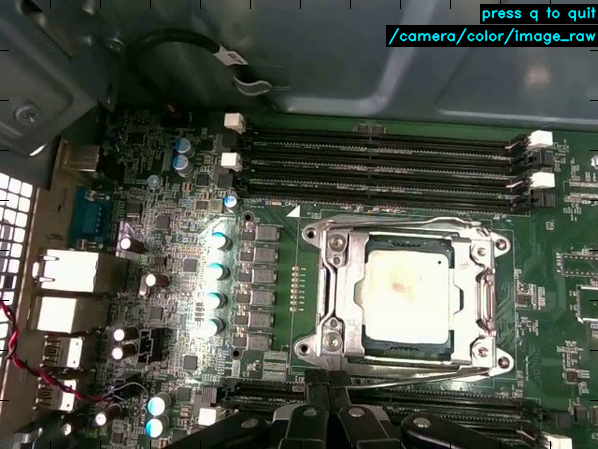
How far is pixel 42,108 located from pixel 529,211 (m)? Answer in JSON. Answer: {"value_m": 0.216}
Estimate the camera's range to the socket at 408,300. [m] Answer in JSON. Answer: {"value_m": 0.171}
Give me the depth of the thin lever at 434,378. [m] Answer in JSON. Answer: {"value_m": 0.171}
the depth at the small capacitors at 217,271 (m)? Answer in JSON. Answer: {"value_m": 0.174}
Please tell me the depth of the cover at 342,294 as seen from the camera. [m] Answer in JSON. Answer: {"value_m": 0.174}
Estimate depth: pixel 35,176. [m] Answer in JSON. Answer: {"value_m": 0.153}
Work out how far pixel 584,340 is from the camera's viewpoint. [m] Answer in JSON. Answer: {"value_m": 0.175}
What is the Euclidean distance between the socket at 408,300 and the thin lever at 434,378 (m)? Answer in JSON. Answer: {"value_m": 0.038}
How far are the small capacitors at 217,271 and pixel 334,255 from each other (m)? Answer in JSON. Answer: {"value_m": 0.056}
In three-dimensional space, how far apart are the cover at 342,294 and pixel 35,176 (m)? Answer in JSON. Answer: {"value_m": 0.142}
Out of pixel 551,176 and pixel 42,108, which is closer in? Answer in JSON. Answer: {"value": "pixel 42,108"}
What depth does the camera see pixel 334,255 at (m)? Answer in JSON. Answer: {"value_m": 0.178}
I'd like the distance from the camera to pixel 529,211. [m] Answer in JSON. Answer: {"value_m": 0.185}
